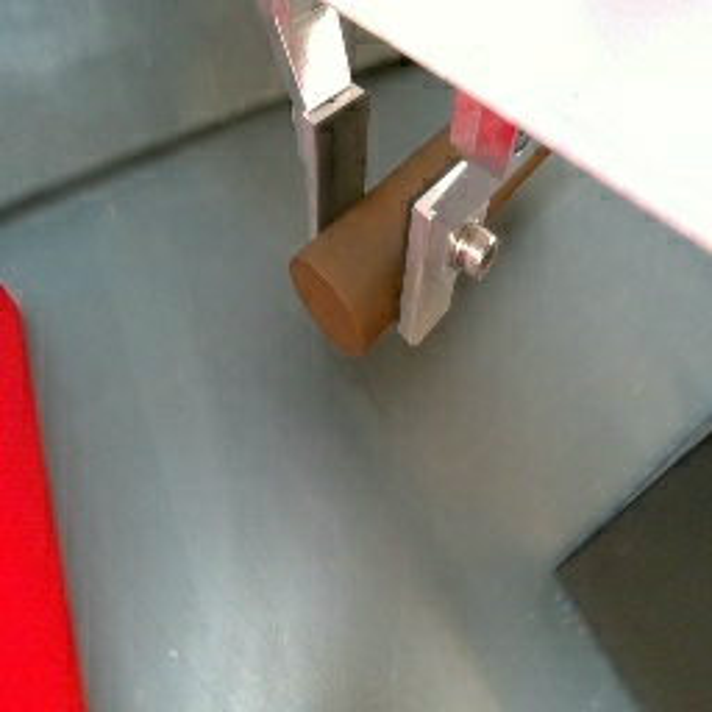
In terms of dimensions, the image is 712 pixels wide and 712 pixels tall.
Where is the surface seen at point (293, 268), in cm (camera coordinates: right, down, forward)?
(-1.8, -2.3, 14.8)

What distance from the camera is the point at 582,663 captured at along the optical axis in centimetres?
12.5

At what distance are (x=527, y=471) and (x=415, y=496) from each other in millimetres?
40

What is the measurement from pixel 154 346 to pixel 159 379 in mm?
13

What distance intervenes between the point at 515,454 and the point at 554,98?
0.107m

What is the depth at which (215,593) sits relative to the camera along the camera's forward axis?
131 mm

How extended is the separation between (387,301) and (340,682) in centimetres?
8.6

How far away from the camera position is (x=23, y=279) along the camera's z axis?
18.4cm

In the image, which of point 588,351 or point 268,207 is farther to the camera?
point 268,207

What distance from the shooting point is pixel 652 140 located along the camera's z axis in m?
0.058

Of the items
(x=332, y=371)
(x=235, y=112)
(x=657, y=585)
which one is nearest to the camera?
(x=657, y=585)

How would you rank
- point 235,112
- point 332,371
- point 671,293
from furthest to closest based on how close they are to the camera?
1. point 235,112
2. point 671,293
3. point 332,371

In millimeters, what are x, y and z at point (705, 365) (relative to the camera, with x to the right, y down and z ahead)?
(141, 2, 170)

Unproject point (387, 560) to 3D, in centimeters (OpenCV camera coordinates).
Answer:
(1.3, 4.7, 13.6)

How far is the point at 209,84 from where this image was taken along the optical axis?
21.9cm

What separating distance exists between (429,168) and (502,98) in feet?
0.301

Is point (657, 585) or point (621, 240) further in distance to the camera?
point (621, 240)

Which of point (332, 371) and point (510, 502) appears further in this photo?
point (332, 371)

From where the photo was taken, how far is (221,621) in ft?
0.420

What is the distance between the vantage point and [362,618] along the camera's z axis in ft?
0.423

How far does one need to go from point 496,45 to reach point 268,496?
11.6 cm

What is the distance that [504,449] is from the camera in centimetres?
15.4

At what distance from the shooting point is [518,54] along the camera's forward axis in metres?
0.067
